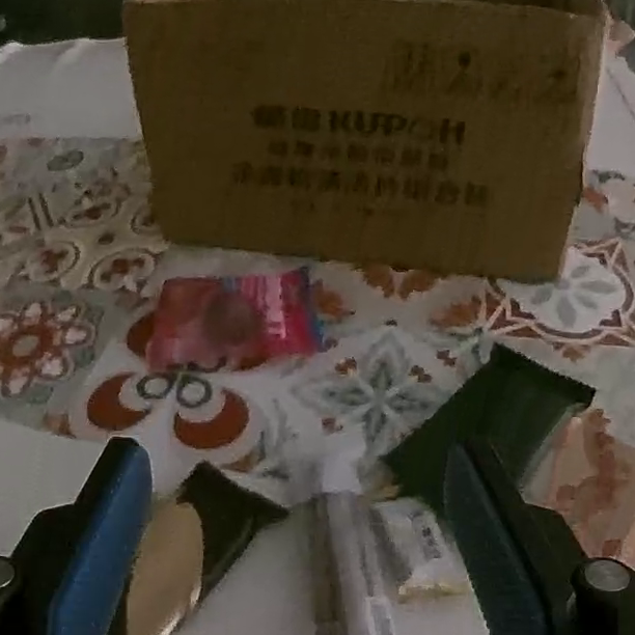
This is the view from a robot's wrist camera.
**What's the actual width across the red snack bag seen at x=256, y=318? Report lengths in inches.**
1.7 in

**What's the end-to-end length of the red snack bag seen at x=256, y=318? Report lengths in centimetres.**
7.7 cm

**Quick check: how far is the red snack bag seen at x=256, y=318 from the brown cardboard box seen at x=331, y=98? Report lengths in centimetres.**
10.7 cm

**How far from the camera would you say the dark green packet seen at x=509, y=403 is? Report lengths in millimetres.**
254 mm

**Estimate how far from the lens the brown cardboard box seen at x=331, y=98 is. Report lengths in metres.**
0.289 m

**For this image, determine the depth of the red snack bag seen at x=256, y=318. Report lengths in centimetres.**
29.1 cm

